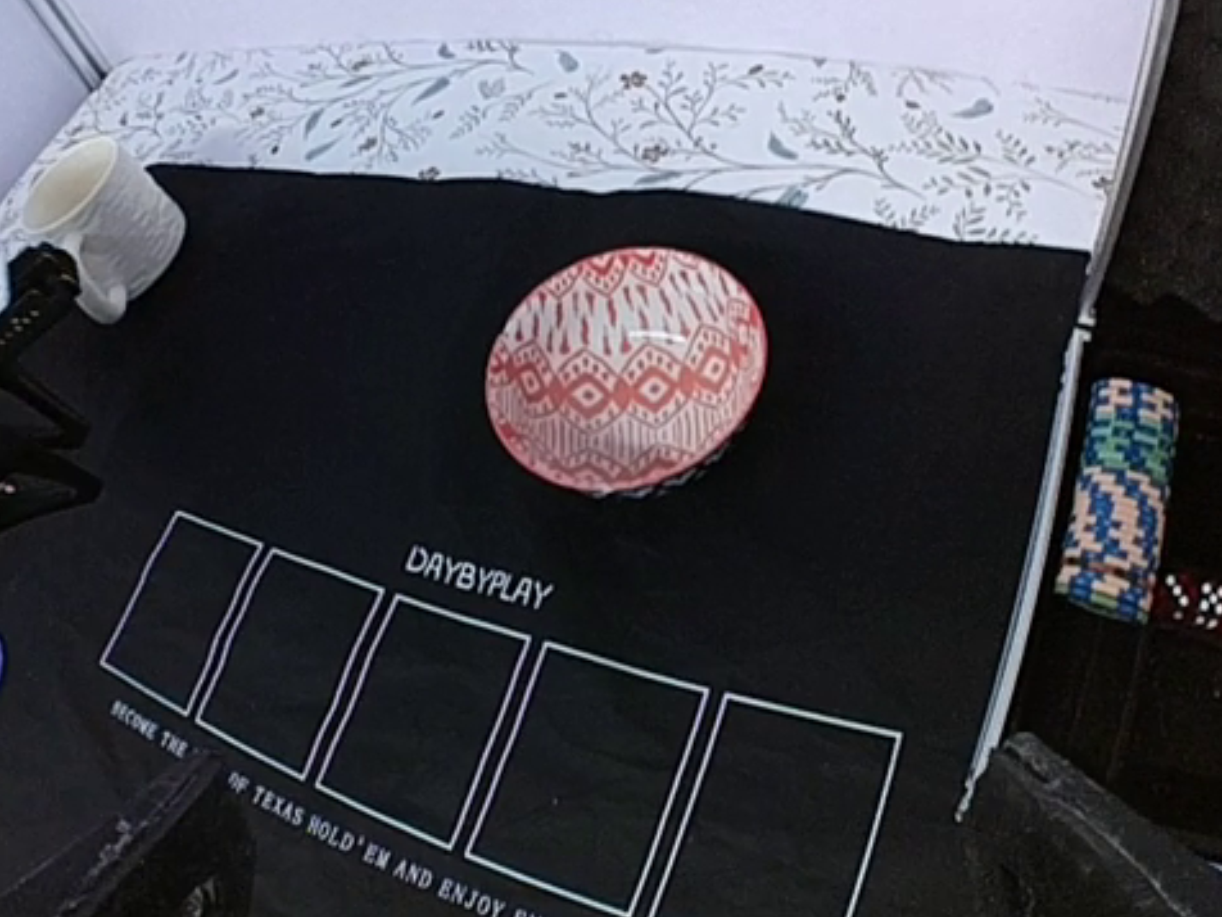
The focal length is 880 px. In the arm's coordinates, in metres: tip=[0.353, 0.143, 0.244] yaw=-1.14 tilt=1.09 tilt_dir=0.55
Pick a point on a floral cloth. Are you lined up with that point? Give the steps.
Floral cloth: pixel (966, 157)
Where the gripper would land if it went straight down: (761, 872)
Offset right in the image ≈ 0.155 m
Offset up in the image ≈ 0.333 m
Image right, in the arm's axes = (cos(yaw), sin(yaw)) = (cos(-1.14), sin(-1.14)) = (0.418, -0.909)
Image up, in the arm's axes = (-sin(yaw), cos(yaw)) = (0.909, 0.418)
Move = offset right × image right + offset up × image up = 0.155 × (0.418, -0.909) + 0.333 × (0.909, 0.418) = (0.367, -0.002) m
Goal = tip + move = (0.353, 0.143) + (0.367, -0.002) = (0.720, 0.141) m
Length of the move = √(0.367² + (-0.002)²) = 0.367 m
Lined up (within 0.02 m)? 0.367 ≥ 0.02, so no
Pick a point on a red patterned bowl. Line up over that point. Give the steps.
Red patterned bowl: pixel (625, 373)
Where the gripper would land if it went straight down: (761, 872)
Offset right in the image ≈ -0.040 m
Offset up in the image ≈ 0.220 m
Image right, in the arm's axes = (cos(yaw), sin(yaw)) = (cos(-1.14), sin(-1.14)) = (0.418, -0.909)
Image up, in the arm's axes = (-sin(yaw), cos(yaw)) = (0.909, 0.418)
Move = offset right × image right + offset up × image up = -0.040 × (0.418, -0.909) + 0.220 × (0.909, 0.418) = (0.183, 0.128) m
Goal = tip + move = (0.353, 0.143) + (0.183, 0.128) = (0.536, 0.271) m
Length of the move = √(0.183² + 0.128²) = 0.223 m
Lined up to begin with (within 0.02 m)? 0.223 ≥ 0.02, so no
